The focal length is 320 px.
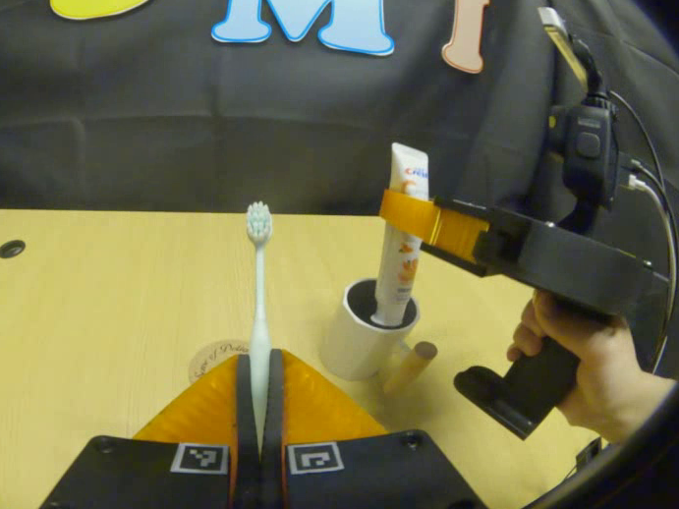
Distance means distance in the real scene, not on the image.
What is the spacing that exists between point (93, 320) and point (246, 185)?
494mm

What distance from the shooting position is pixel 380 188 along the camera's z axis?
823mm

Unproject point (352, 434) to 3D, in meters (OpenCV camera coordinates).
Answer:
(0.008, 0.064, 0.085)

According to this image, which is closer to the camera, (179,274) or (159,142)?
(179,274)

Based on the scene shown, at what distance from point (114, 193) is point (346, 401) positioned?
74.4 cm

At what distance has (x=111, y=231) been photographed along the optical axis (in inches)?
18.59

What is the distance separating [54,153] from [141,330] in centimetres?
56.4

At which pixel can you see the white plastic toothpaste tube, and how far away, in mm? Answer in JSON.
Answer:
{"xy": [402, 248], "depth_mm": 253}

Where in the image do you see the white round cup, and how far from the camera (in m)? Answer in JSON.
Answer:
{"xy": [362, 343], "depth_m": 0.310}

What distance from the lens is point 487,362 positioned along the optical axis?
41.9 cm

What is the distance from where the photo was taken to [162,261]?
0.45m

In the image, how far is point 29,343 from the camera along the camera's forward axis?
0.762ft

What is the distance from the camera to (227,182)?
674 mm

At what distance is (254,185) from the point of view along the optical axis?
70.1 centimetres

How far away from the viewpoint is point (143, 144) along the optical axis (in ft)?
1.80

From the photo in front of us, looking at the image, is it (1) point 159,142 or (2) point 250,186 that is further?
(2) point 250,186

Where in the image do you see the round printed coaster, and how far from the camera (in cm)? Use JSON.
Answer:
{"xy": [211, 356], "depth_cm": 32.9}

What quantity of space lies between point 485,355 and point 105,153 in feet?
2.84

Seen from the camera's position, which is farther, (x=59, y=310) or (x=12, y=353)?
(x=59, y=310)

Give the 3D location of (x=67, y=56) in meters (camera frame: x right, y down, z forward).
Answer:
(-0.545, -0.483, 0.343)

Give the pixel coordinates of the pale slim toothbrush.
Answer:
(258,297)

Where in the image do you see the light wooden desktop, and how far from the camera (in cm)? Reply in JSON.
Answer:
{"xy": [72, 325], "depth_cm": 28.6}
